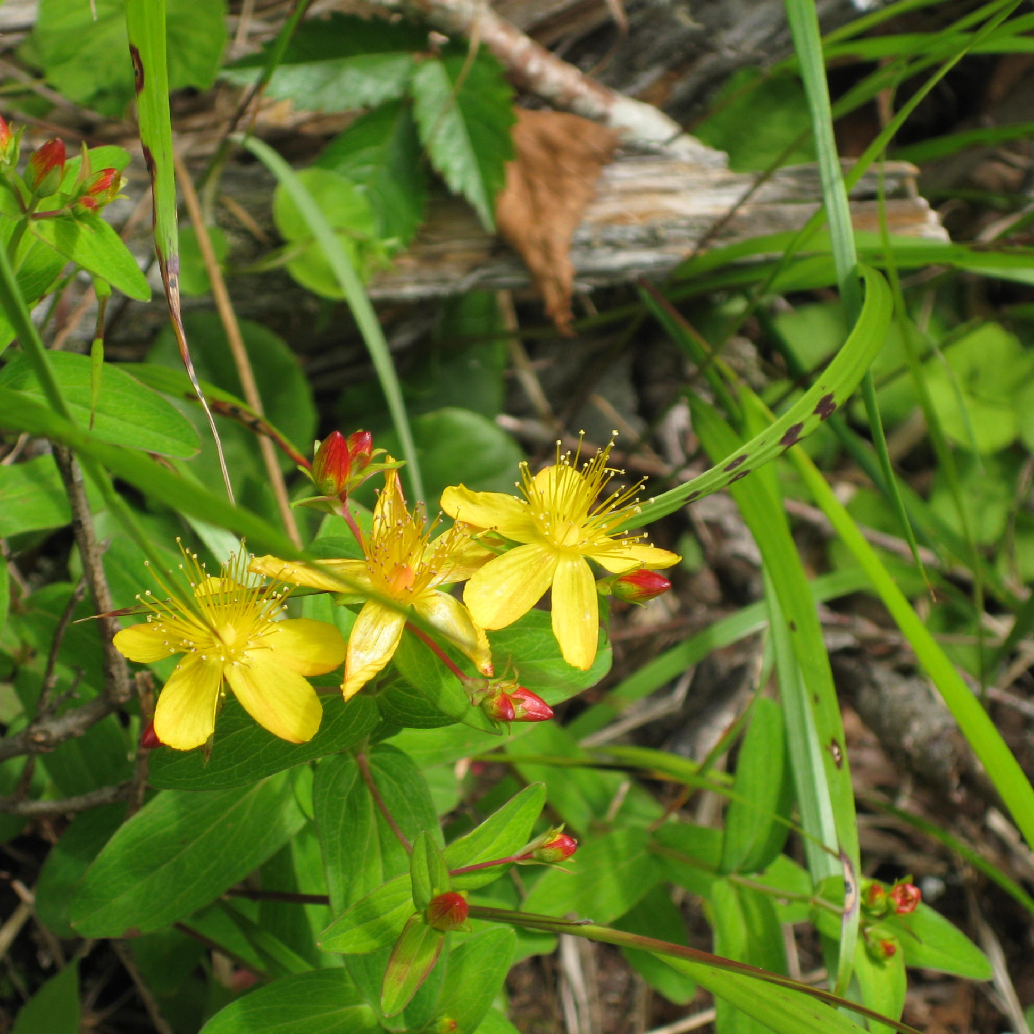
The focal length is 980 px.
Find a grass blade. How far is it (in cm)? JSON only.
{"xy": [355, 305], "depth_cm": 17.3}
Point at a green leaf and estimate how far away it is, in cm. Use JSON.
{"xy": [181, 856], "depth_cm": 13.4}
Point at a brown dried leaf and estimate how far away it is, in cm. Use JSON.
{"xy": [552, 197], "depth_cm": 21.7}
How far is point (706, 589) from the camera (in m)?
0.258
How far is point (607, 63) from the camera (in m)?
0.243
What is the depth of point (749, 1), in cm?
23.9
